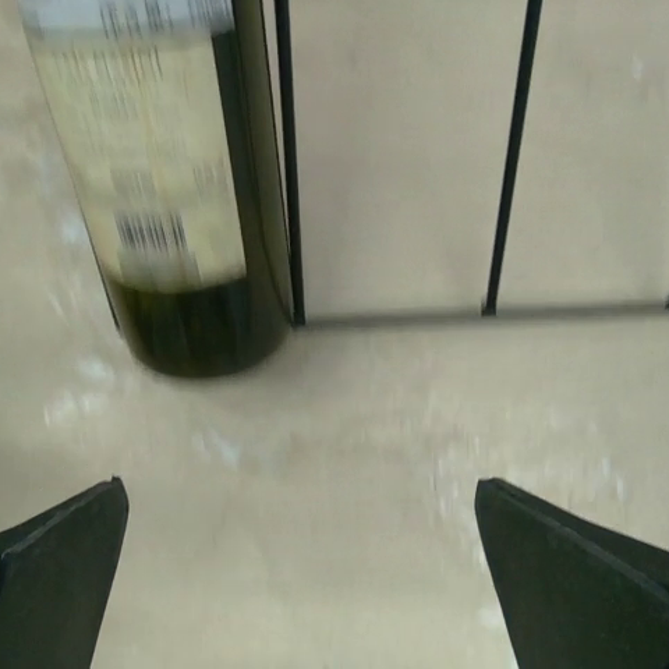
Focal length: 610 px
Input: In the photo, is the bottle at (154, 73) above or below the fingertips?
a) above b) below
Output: a)
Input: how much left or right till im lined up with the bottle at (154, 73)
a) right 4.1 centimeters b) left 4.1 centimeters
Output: b)
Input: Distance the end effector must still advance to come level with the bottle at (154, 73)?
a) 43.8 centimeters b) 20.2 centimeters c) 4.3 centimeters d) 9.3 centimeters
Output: d)
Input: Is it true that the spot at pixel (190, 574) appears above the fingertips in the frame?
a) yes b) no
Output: b)
